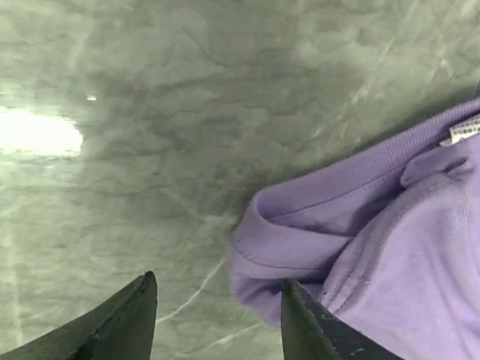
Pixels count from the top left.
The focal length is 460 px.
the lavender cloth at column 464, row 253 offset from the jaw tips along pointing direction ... 30mm
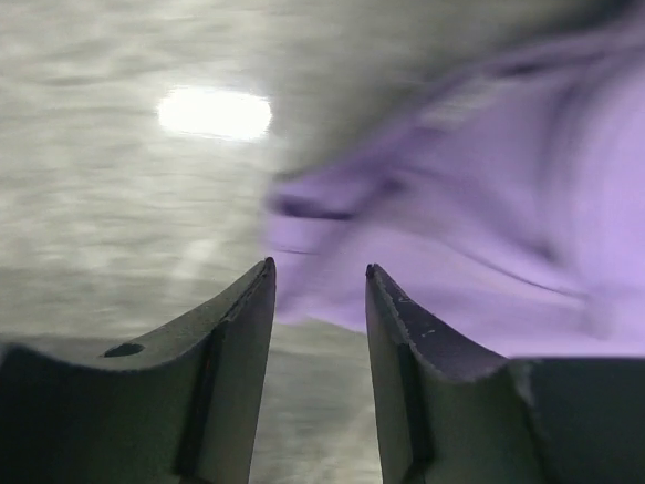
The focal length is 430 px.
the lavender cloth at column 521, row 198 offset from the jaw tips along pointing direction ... 46mm
